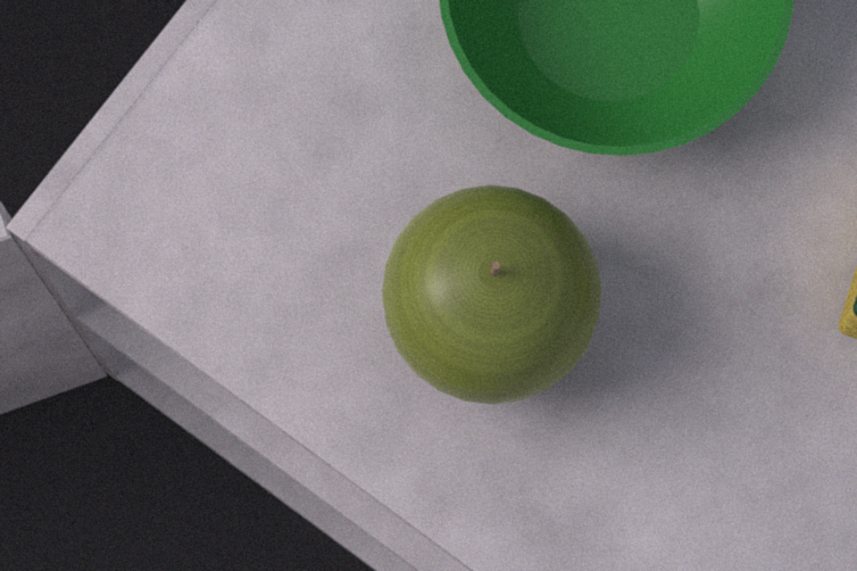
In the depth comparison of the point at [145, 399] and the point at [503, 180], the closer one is the point at [503, 180].
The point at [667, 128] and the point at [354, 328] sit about 12.3 centimetres from each other.
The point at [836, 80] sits 85.0 centimetres from the camera.
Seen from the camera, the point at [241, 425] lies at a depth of 95.6 centimetres.
